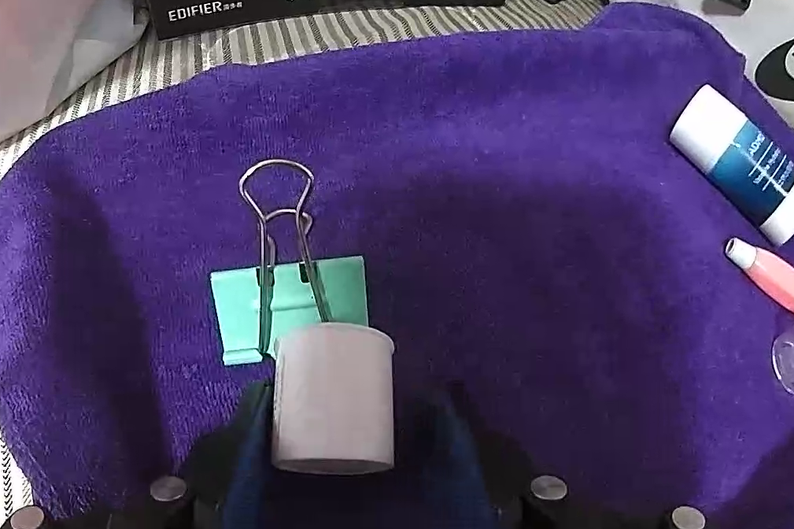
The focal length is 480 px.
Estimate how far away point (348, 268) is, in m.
0.126
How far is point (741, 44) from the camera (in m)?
0.191
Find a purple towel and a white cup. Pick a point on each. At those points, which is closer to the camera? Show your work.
Purple towel: pixel (537, 240), depth ≈ 15.8 cm
White cup: pixel (335, 396), depth ≈ 10.2 cm
Compare the depths: 10.2 < 15.8
Closer to the camera: white cup
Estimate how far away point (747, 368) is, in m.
0.133
